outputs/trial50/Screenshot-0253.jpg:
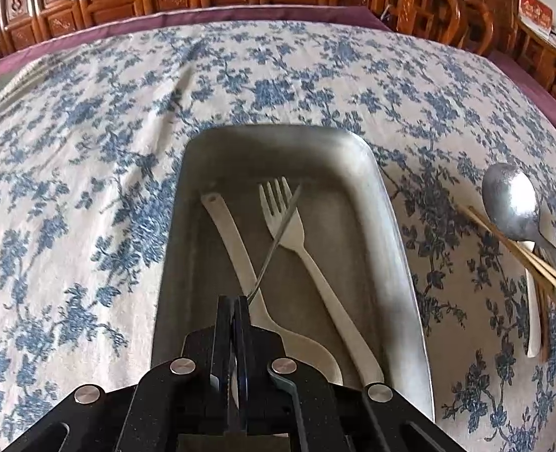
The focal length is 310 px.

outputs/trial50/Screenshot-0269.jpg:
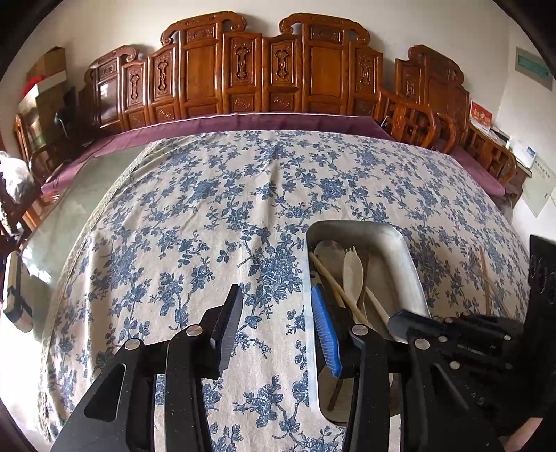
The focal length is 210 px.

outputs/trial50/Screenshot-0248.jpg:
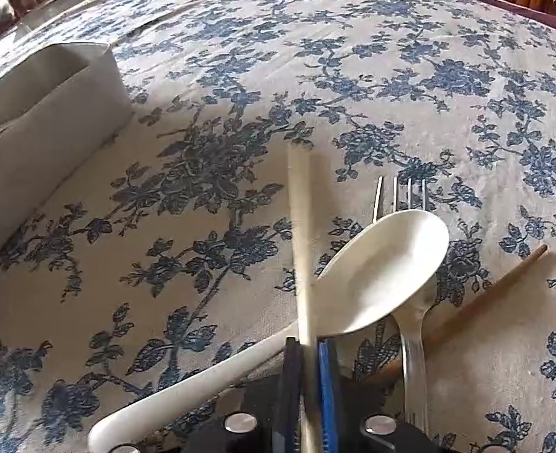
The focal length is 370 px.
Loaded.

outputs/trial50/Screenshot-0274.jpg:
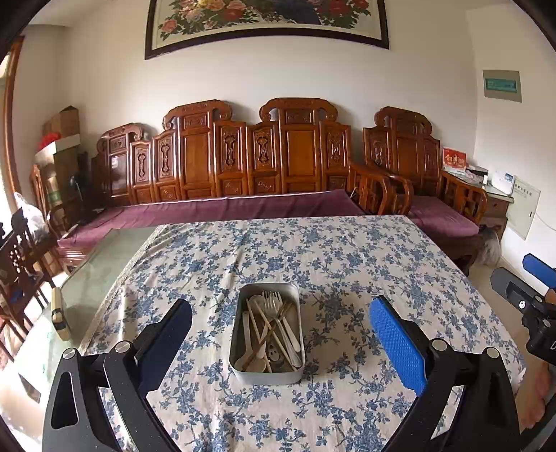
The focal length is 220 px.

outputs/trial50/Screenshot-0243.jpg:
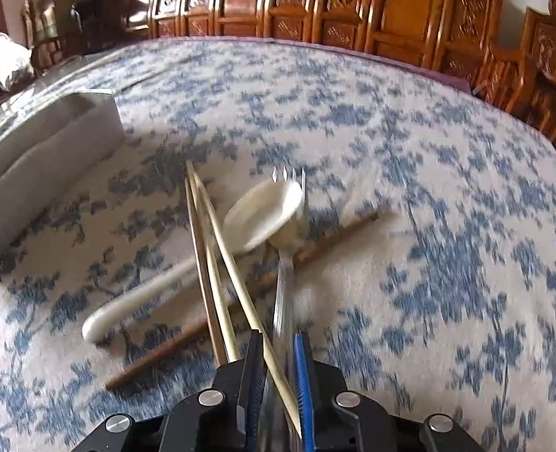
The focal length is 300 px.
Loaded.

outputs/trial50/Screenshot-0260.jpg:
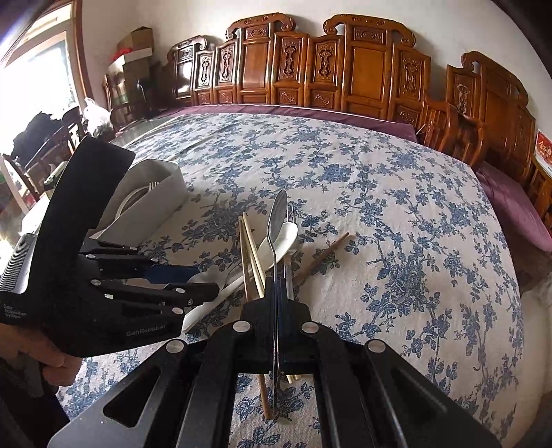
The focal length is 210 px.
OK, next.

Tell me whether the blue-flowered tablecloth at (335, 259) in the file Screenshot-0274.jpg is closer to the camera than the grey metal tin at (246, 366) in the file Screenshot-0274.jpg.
No
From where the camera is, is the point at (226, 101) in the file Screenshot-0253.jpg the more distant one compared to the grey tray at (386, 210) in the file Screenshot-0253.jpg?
Yes
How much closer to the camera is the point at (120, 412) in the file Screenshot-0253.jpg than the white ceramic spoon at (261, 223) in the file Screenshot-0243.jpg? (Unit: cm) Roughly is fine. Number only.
12
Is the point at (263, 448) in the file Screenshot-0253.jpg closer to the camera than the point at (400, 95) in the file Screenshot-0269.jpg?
Yes
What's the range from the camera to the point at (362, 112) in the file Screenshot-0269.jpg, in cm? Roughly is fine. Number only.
104
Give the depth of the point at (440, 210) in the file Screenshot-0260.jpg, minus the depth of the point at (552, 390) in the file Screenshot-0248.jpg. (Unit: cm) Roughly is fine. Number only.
16
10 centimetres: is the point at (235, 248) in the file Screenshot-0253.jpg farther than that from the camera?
Yes
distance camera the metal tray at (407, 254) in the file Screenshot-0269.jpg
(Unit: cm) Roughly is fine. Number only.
21
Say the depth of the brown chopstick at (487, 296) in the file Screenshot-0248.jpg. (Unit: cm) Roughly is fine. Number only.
13
